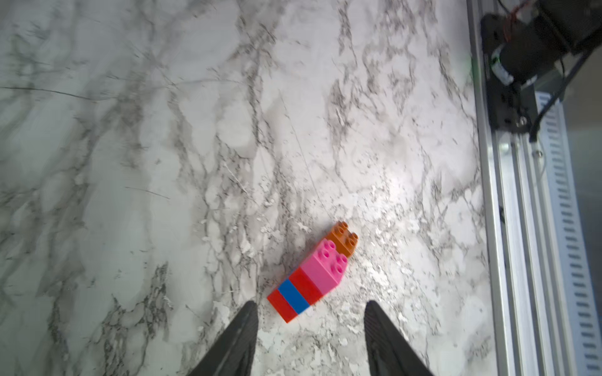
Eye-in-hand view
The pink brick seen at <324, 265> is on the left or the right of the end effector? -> right
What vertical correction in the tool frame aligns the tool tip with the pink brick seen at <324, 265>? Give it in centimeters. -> down by 4.3
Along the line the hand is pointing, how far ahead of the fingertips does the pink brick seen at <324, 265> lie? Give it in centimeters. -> 6.9
